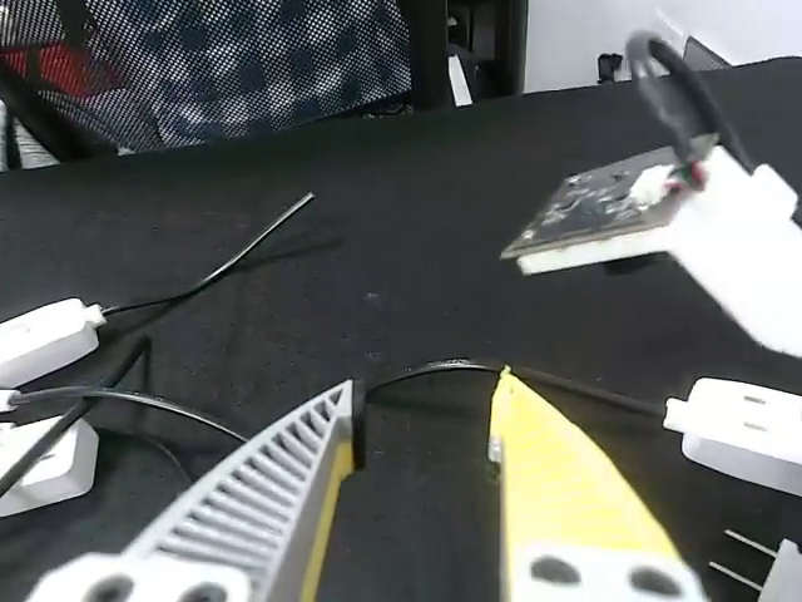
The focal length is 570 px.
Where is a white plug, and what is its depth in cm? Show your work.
Position in the image: (54, 335)
Edges: (35, 310), (58, 367)
Size in the image = √((58 - 35)² + (367 - 310)²) = 61 px
Actual size ≈ 3.1 cm
Depth = focal length · actual size / size in the image = 570 · 3.1 / 61 = 29.0 cm
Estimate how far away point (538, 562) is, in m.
0.076
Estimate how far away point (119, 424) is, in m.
0.251
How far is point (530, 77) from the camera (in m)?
1.575
